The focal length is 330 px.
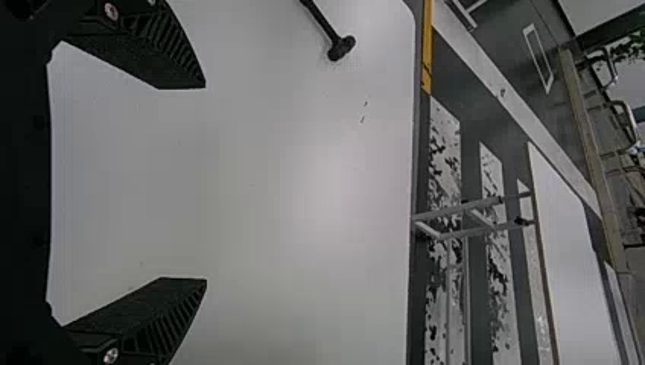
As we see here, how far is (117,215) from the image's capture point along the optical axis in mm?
296

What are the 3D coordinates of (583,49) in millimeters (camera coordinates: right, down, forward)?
(5814, -2998, 7448)

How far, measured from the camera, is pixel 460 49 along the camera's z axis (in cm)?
312.7

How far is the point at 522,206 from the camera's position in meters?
3.11

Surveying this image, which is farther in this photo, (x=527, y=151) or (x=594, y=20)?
(x=594, y=20)

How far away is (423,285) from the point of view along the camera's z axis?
70.33 inches

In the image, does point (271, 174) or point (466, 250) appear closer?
point (271, 174)

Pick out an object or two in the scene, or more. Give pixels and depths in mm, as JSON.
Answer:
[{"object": "hammer", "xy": [330, 35], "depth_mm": 567}]

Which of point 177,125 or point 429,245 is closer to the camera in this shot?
point 177,125

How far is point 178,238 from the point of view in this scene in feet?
1.06

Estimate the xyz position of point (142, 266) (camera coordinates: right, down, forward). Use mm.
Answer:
(-168, 78, 297)

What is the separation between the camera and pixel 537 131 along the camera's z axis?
418.3cm

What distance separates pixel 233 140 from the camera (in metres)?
0.40

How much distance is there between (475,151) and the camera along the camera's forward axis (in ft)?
8.90

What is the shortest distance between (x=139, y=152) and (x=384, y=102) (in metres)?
0.45

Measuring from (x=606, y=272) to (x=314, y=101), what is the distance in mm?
5805

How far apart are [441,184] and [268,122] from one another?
195.2 cm

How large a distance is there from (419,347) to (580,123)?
6.30 m
